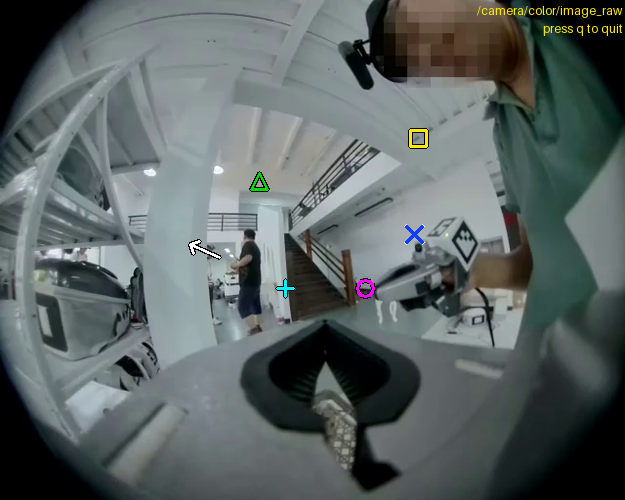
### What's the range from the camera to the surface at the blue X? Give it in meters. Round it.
3.2m

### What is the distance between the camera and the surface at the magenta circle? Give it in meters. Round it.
4.7m

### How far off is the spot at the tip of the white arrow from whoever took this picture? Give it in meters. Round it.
0.5m

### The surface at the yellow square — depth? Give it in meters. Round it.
1.7m

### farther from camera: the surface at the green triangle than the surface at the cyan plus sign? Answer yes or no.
yes

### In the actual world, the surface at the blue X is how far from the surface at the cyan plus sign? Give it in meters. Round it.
3.1m

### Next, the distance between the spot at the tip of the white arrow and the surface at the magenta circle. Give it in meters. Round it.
4.9m

